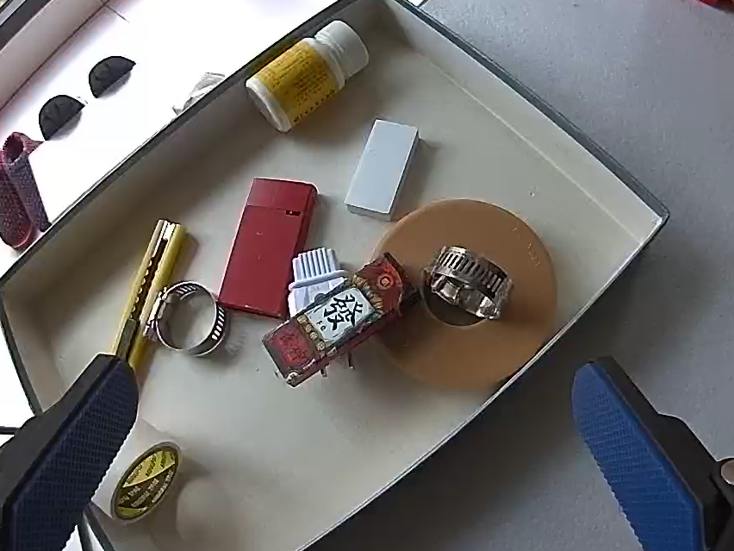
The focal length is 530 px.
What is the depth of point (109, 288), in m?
0.272
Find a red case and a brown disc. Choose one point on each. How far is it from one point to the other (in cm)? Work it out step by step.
Red case: at (274, 222), depth ≈ 25.6 cm
Brown disc: at (432, 350), depth ≈ 21.4 cm
Offset across the image ≈ 8.9 cm
Depth offset = 25.6 − 21.4 = 4.2 cm
Total distance = √(offset across the image² + depth offset²) = √(8.9² + 4.2²) = 9.8 cm
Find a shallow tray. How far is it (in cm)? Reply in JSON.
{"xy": [279, 463], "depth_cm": 21.9}
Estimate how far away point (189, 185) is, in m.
0.290
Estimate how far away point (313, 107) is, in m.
0.280
